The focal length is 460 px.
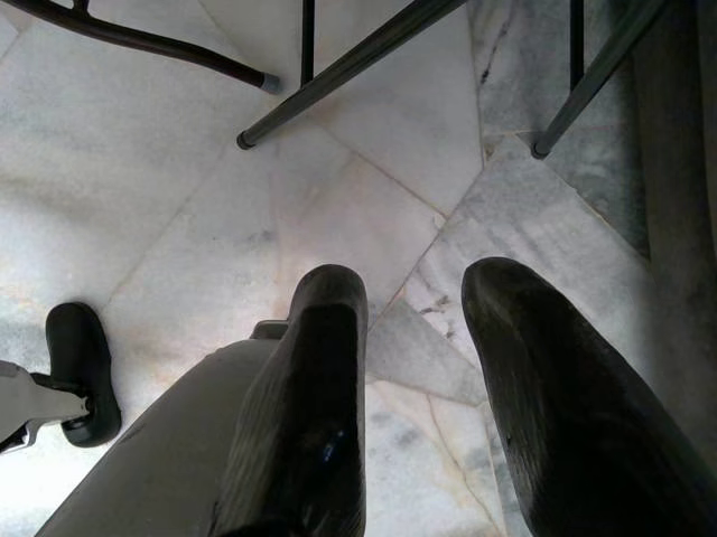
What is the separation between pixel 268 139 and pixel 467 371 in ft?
1.418

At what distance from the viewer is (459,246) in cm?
64.5

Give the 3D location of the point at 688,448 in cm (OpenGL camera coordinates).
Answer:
(4.0, -2.3, -5.5)

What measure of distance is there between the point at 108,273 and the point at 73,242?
0.208 ft

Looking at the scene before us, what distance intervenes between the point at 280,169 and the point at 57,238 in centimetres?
31.7

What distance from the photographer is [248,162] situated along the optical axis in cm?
62.7

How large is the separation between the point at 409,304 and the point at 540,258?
0.663 feet

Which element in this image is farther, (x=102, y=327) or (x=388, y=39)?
(x=102, y=327)

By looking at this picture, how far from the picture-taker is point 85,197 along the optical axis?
2.010 feet

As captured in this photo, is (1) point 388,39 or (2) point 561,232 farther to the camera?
(2) point 561,232

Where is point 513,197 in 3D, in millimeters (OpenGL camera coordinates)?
(221, 95, -651)

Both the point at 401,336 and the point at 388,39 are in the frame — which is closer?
the point at 388,39

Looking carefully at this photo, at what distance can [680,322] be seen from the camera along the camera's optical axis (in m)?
0.524

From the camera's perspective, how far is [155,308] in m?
0.615

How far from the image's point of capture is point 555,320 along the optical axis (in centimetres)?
7.0

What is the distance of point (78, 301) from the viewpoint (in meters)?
0.609

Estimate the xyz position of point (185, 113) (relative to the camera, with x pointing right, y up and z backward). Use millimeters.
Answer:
(-242, 208, -623)

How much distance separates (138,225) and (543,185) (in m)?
0.576

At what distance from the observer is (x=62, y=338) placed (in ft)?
1.918

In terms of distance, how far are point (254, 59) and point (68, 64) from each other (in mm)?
254

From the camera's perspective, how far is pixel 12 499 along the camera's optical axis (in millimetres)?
596
